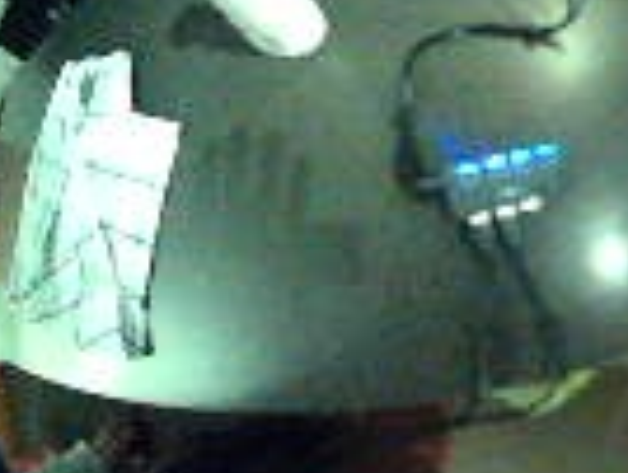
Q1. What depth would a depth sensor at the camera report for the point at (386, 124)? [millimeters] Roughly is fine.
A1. 285 mm

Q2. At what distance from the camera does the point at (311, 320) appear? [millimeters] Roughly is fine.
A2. 308 mm

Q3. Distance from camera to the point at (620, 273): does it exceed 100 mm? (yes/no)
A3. yes

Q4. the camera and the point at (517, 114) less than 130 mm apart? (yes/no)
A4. no

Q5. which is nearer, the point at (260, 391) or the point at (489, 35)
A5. the point at (489, 35)

